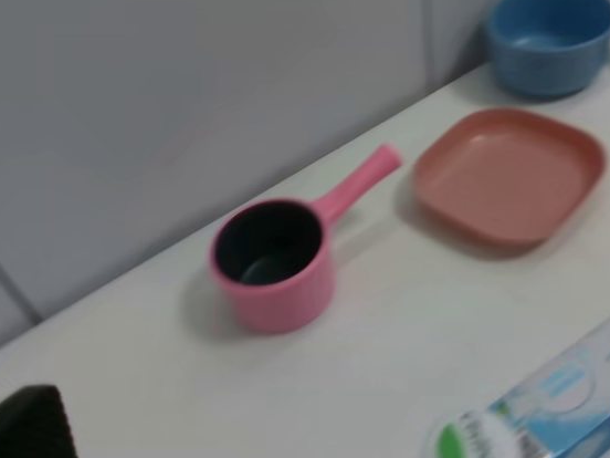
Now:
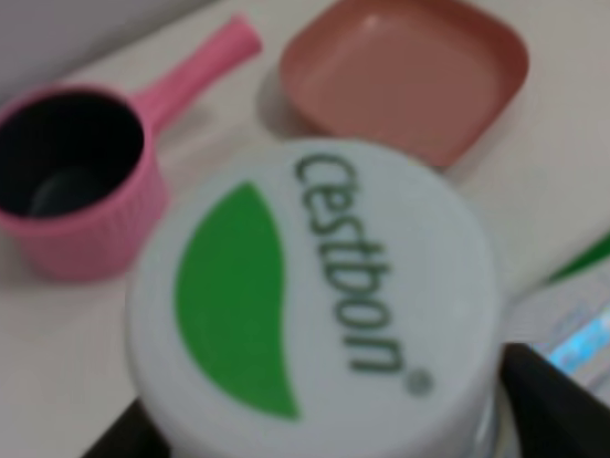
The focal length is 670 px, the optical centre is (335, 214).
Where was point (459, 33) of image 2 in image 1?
[549, 143]
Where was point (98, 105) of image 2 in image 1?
[291, 208]
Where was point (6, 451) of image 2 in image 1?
[240, 448]
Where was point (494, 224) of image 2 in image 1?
[588, 284]
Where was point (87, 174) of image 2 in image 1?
[280, 258]
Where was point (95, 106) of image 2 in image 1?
[289, 209]
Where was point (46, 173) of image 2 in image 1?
[253, 258]
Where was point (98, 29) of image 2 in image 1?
[281, 158]
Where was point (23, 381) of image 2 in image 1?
[247, 400]
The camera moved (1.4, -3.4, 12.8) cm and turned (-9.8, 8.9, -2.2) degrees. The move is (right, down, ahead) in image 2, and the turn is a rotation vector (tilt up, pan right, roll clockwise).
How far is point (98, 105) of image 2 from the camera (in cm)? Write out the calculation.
Same point in image 1: (291, 208)
Lens distortion: small
With the camera's turn undone = (291, 208) rotated by (9.8, -8.9, 2.2) degrees = (185, 87)
Shift in x = 185 - 98 = 87 px
Pixels from centre = 185 - 335 = -150 px
Depth = (focal length × move right - pixels from centre × move ahead) / shift = (670 × 1.4 - (-150) × 12.8) / 87 = (938 - (-1920)) / 87 = 2858 / 87 = 32.9 cm
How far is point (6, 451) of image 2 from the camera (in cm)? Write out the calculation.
Same point in image 1: (240, 448)
Lens distortion: small
With the camera's turn undone = (240, 448) rotated by (9.8, -8.9, 2.2) degrees = (130, 325)
Shift in y = 325 - 451 = -126 px
Pixels from centre = 325 - 214 = 111 px
Depth = (focal length × move down - pixels from centre × move ahead) / shift = (670 × (-3.4) - 111 × 12.8) / (-126) = (-2278 - 1420.8) / (-126) = -3698.8 / (-126) = 29.4 cm
